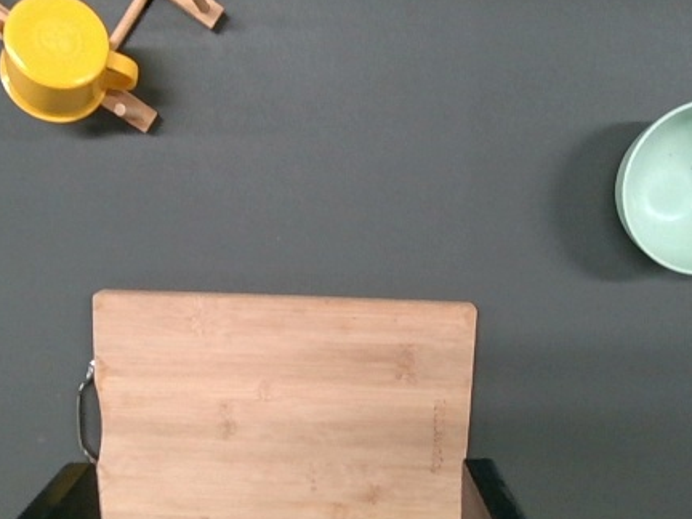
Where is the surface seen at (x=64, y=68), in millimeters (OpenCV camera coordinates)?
(-190, -129, 411)

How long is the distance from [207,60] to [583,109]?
31.6cm

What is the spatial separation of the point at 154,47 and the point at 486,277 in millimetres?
341

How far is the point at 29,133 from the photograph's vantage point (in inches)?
20.34

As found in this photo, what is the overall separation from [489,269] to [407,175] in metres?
0.108

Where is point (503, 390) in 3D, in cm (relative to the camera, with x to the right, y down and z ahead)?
(14.0, 11.6, 55.4)

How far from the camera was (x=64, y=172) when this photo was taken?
1.711 feet

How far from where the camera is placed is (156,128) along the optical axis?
1.703 ft

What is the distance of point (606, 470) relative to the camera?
0.567 meters

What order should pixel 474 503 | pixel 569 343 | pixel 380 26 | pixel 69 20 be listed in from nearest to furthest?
pixel 474 503
pixel 69 20
pixel 380 26
pixel 569 343

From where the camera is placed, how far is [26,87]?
422 mm

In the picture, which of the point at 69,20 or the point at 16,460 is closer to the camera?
the point at 69,20

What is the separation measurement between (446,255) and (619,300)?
15.7cm

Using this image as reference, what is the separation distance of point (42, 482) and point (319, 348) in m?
0.289

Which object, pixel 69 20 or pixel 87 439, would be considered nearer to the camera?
pixel 69 20

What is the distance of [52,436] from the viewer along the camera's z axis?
55.1cm

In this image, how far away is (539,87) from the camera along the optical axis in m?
0.522

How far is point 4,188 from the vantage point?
1.712 ft

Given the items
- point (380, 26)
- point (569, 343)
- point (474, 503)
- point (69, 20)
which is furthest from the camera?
point (569, 343)

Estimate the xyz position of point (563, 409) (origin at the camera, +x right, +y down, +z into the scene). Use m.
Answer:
(0.193, 0.134, 0.558)

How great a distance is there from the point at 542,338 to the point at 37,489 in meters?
0.478

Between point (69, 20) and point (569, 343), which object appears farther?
point (569, 343)

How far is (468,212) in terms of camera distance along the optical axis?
0.534m
